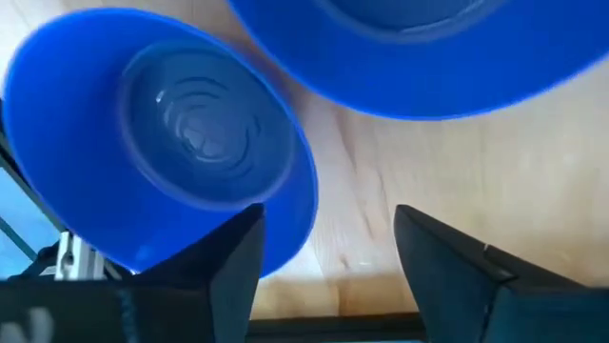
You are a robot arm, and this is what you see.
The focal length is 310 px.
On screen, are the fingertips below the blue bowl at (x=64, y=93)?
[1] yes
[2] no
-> 1
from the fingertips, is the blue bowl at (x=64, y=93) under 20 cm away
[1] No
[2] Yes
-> 2
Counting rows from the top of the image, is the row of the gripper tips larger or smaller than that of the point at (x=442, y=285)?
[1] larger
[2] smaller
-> 2
